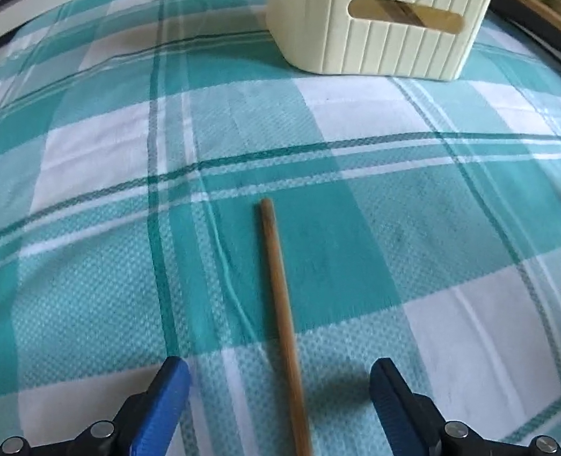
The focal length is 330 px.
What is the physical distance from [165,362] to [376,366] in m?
0.075

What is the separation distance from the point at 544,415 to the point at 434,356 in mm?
73

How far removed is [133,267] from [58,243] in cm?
4.9

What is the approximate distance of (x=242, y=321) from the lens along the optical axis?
125 millimetres

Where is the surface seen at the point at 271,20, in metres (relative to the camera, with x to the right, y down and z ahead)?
(-0.008, -0.186, 0.253)

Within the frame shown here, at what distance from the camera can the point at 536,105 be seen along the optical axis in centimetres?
25.5

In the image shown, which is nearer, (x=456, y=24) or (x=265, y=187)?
(x=265, y=187)

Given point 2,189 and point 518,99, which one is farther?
point 518,99

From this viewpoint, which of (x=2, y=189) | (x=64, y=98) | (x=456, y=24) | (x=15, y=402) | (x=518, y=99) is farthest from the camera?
(x=518, y=99)

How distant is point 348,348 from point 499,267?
0.095 metres

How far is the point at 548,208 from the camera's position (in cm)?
17.3

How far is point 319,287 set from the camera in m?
0.135

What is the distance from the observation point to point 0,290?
0.125 m

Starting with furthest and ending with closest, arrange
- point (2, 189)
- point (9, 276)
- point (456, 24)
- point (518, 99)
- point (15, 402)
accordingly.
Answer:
point (518, 99) > point (456, 24) > point (2, 189) > point (9, 276) > point (15, 402)

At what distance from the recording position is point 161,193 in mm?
159

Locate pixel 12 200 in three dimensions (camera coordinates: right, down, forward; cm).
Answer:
(-16.7, -2.5, 15.8)

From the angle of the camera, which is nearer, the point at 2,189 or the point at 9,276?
the point at 9,276

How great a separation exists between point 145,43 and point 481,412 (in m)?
0.364

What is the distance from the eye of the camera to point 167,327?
12.2cm

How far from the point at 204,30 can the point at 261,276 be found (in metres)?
0.260

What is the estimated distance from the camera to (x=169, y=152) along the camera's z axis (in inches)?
6.89

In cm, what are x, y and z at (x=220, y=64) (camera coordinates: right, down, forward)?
(-4.5, -12.7, 23.1)

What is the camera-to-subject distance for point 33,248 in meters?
0.139
